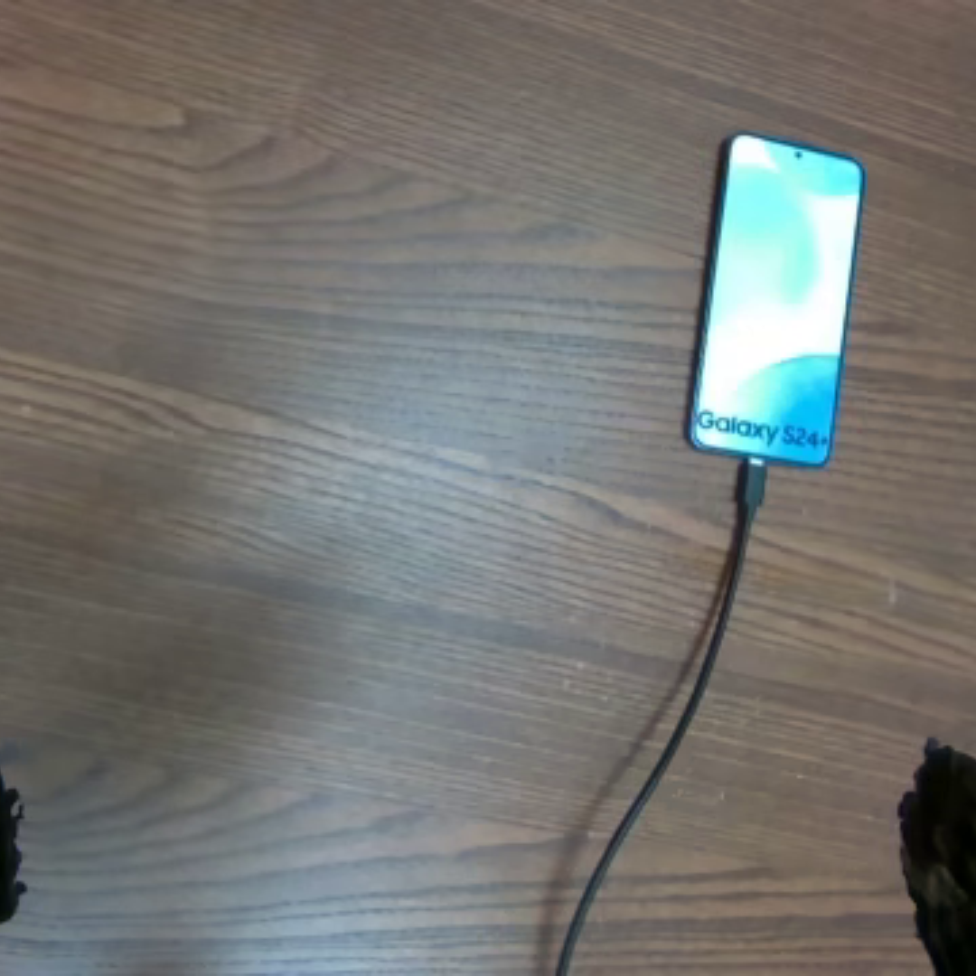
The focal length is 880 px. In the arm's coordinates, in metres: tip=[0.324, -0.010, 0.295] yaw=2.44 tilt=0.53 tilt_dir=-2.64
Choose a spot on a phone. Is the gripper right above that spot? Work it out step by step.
Phone: at (768, 378)
Going straight down, the gripper lands at: (291, 589)
Gap right in the image ≈ 0.227 m
Gap up in the image ≈ 0.102 m
Image right, in the arm's axes = (cos(yaw), sin(yaw)) = (cos(2.44), sin(2.44)) = (-0.764, 0.645)
Image up, in the arm's axes = (-sin(yaw), cos(yaw)) = (-0.645, -0.764)
Move = gap right × image right + gap up × image up = 0.227 × (-0.764, 0.645) + 0.102 × (-0.645, -0.764) = (-0.239, 0.068) m
Target = tip + move = (0.324, -0.010) + (-0.239, 0.068) = (0.085, 0.058) m
Distance to move = √((-0.239)² + 0.068²) = 0.248 m
Lined up (within 0.02 m)? 0.248 ≥ 0.02, so no
